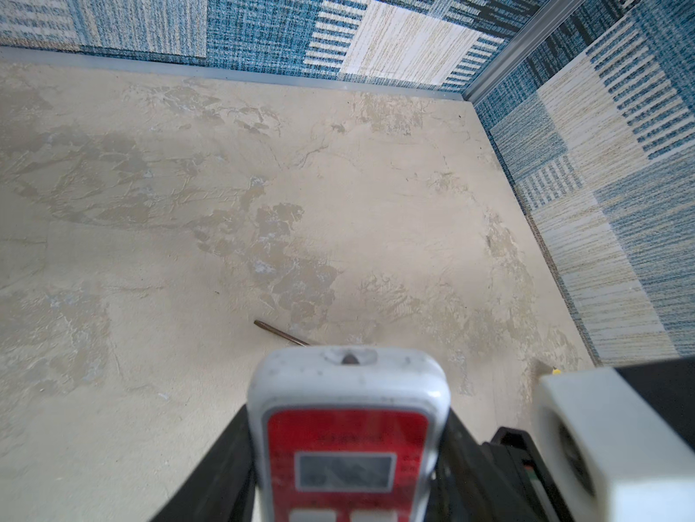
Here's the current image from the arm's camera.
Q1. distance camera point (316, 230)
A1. Maybe 36.7 cm.

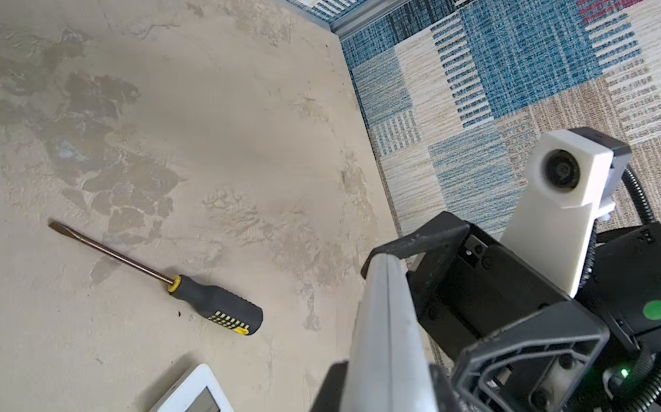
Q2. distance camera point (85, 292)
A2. Maybe 32.2 cm.

